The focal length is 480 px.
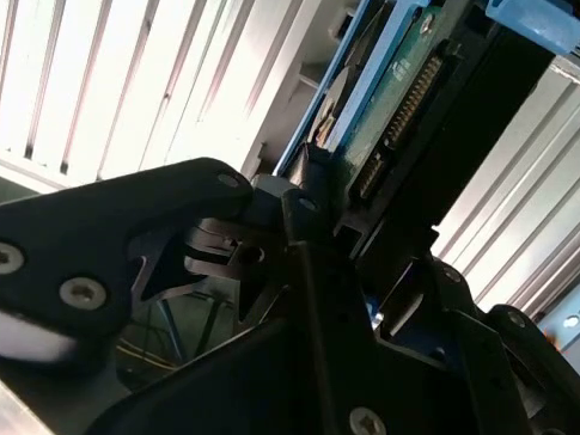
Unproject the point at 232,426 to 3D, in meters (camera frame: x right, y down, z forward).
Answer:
(-0.008, 0.028, 0.064)

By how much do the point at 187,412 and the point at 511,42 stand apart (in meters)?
0.10

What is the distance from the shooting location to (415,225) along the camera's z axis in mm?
120

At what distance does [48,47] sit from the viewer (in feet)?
1.60

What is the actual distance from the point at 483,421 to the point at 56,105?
545mm

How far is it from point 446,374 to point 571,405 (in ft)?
0.10

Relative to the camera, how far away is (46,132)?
53.4 cm

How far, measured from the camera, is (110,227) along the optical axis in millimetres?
85

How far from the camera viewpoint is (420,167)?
113 mm

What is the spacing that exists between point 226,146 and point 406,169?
0.42 metres

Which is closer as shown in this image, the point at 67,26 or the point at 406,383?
the point at 406,383

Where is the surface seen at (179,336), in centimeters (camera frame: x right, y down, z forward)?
(-40.6, 44.2, 178.6)

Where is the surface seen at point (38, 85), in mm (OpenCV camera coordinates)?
(-259, -137, 509)

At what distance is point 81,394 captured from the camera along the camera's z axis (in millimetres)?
67

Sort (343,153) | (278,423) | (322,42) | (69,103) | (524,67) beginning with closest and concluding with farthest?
(278,423) < (524,67) < (343,153) < (322,42) < (69,103)

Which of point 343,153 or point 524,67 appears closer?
point 524,67

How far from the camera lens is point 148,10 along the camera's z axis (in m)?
0.46

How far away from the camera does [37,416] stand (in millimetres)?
63

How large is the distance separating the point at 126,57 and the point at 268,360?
0.48 m

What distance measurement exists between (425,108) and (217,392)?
7.9 cm

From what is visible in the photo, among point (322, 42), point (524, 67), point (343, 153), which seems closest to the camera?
point (524, 67)

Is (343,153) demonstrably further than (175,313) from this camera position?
No

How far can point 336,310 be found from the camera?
83mm
